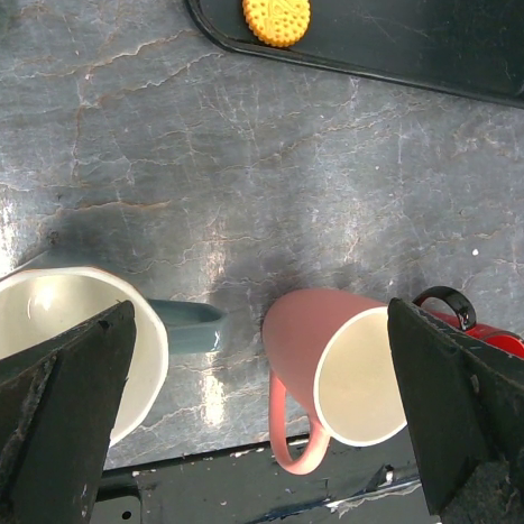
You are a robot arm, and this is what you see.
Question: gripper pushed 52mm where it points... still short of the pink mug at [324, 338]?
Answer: No

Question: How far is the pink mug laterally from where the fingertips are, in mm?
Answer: Right 34mm

